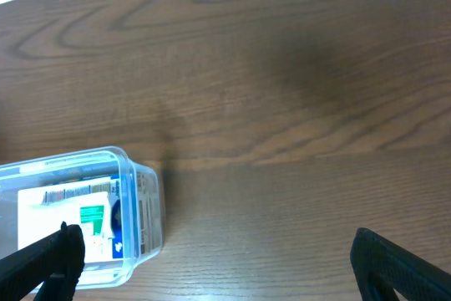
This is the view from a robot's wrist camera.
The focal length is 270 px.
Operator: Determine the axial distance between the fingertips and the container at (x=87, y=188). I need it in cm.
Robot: roughly 19.6 centimeters
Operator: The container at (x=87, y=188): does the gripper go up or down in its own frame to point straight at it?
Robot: down
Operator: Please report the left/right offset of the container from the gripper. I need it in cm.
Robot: left: 15.4 centimeters
